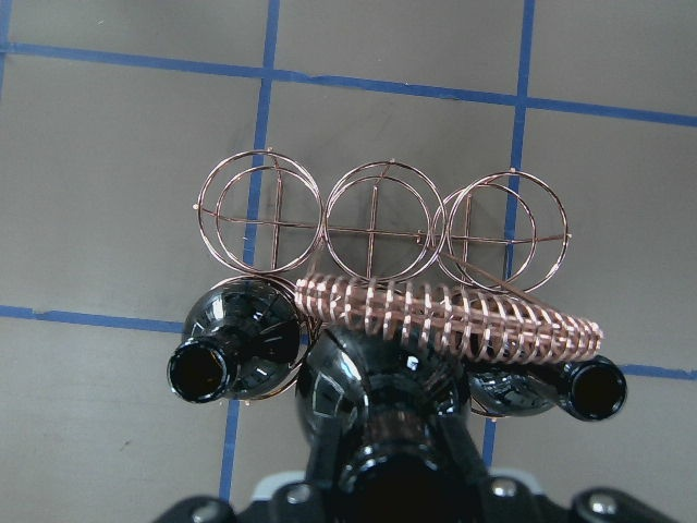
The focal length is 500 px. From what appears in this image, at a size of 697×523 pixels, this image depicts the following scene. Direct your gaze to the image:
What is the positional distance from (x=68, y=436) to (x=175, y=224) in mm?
217

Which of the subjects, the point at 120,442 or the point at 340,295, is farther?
the point at 120,442

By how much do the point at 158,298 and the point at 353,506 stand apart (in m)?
0.389

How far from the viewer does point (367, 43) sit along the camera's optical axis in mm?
462

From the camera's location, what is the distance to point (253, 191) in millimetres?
460

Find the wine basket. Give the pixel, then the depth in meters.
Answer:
[457, 319], 0.146 meters

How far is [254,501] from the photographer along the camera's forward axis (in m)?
0.109

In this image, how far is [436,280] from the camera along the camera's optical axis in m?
0.465

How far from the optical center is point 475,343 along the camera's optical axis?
15.4 centimetres

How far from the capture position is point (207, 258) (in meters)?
0.459

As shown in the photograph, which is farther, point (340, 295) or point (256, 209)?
point (256, 209)

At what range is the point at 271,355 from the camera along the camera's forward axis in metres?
0.283

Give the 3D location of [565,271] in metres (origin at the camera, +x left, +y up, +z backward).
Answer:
(-0.197, -0.013, -0.469)

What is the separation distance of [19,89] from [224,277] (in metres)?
0.252

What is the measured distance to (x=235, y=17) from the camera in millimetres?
459

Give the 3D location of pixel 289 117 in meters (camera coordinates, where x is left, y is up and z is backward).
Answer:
(0.060, 0.129, -0.461)

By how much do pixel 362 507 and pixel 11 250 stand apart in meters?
0.466

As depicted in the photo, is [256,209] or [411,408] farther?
[256,209]
